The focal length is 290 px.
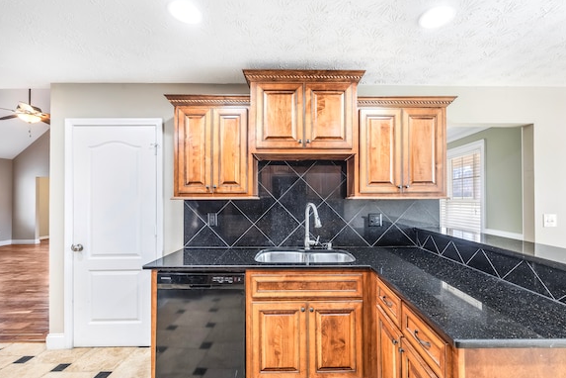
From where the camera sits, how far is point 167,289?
6.48 feet

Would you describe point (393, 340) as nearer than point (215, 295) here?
Yes

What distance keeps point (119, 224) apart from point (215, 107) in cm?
138

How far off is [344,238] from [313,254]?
347 mm

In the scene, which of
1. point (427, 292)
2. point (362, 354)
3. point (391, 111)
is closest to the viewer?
point (427, 292)

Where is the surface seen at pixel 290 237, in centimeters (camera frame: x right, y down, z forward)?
(8, 45, 267)

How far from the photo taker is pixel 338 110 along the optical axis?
226 centimetres

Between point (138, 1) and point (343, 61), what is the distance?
1.40 metres

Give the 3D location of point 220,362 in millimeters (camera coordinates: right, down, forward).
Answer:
(-411, 1155, 1966)

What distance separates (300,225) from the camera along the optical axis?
2677mm

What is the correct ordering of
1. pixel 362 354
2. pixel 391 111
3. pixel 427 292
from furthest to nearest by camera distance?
pixel 391 111
pixel 362 354
pixel 427 292

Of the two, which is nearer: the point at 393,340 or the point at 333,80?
the point at 393,340

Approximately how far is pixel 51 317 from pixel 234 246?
1743 millimetres

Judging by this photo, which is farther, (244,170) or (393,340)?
(244,170)

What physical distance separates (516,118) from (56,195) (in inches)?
168

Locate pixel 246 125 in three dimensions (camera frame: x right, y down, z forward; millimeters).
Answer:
(-282, -499, 2333)

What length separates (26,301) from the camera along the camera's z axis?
3.95m

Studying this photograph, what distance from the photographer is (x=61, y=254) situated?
2.72 metres

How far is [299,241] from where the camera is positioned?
267 cm

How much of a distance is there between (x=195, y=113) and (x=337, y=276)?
1628mm

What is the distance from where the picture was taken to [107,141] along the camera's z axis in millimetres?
2713

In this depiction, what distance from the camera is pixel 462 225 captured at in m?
4.92

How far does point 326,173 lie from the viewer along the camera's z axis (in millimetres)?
2688
